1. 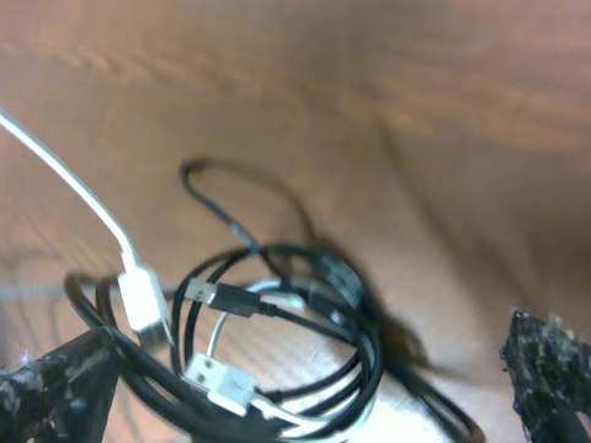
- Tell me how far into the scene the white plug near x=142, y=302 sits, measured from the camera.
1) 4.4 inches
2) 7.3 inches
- 1
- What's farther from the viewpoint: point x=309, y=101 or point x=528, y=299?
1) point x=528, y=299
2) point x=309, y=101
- 2
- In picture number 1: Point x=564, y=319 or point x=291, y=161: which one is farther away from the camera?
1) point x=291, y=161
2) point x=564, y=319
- 1
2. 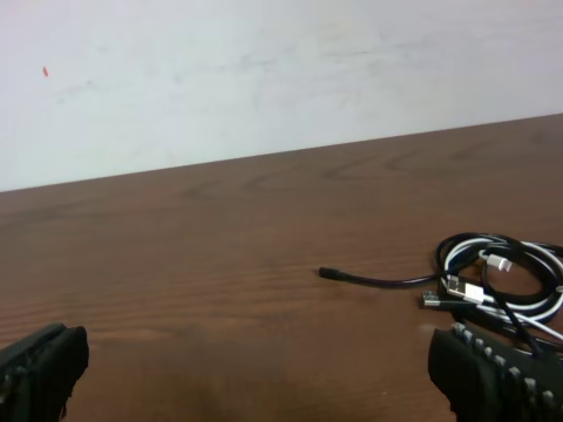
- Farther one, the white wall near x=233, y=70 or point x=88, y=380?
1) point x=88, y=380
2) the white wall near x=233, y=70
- 2
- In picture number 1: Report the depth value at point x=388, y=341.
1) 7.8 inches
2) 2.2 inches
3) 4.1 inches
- 1
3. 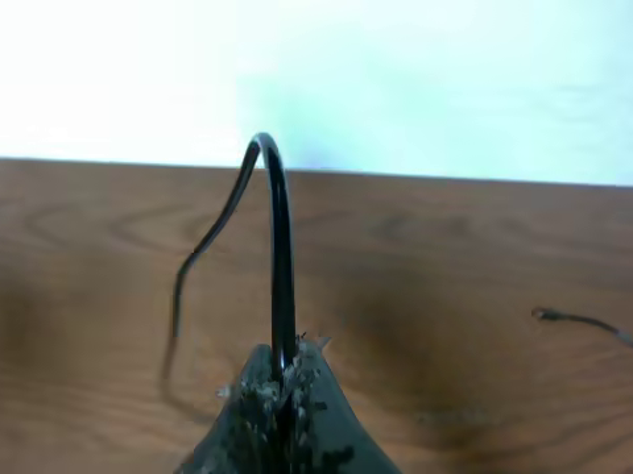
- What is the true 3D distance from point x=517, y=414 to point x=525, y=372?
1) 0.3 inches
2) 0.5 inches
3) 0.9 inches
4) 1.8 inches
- 4
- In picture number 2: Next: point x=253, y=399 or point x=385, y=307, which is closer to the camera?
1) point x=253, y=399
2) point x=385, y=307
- 1
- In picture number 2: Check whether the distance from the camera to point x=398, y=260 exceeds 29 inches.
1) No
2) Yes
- 1
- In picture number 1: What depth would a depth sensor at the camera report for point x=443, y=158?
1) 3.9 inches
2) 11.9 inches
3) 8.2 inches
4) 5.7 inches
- 3
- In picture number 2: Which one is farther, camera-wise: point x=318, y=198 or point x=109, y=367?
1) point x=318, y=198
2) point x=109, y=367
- 1
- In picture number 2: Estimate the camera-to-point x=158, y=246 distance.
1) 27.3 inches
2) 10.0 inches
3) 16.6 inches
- 3
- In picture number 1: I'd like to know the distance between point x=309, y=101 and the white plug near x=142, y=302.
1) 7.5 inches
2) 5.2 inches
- 1
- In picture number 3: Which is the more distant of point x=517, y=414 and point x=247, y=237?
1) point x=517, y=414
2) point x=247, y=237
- 2
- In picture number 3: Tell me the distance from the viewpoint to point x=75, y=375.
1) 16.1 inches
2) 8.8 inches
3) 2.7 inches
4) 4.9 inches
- 1
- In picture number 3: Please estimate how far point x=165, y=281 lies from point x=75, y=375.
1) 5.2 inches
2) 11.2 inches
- 1
